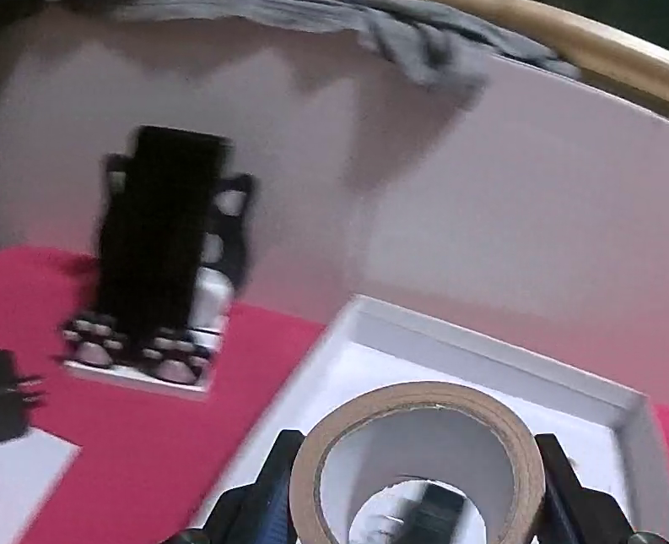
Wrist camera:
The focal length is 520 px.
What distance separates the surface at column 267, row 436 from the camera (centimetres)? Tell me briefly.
27.2 cm, roughly.
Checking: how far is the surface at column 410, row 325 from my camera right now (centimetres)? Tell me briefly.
Maybe 40.6 cm.
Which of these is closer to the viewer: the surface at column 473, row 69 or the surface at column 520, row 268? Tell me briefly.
It looks like the surface at column 473, row 69 is nearer.
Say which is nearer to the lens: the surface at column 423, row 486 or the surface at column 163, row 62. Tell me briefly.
The surface at column 423, row 486 is in front.
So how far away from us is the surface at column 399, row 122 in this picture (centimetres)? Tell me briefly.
It's roughly 36.9 cm from the lens.
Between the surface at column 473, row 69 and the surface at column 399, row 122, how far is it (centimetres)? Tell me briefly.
Approximately 6.8 cm.
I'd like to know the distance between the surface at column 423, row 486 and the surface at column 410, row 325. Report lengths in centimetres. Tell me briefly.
Around 14.3 cm.
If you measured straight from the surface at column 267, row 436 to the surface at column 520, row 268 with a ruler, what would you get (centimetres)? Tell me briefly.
My estimate is 24.1 cm.
